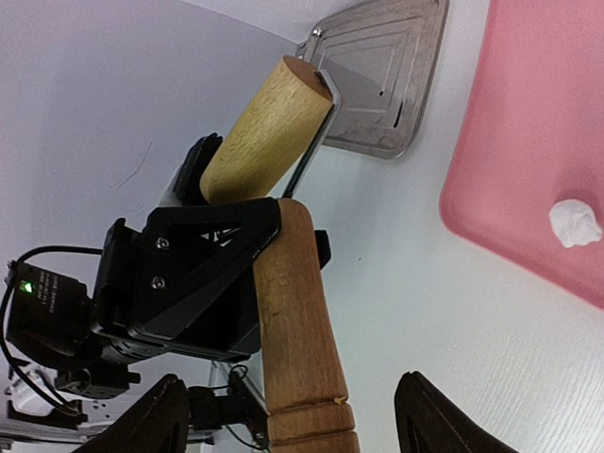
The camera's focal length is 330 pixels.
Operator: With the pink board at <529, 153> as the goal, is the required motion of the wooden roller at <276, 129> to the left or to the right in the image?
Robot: right
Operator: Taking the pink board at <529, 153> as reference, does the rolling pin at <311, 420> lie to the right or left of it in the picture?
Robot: left
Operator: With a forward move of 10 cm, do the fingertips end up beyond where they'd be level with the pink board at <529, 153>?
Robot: no
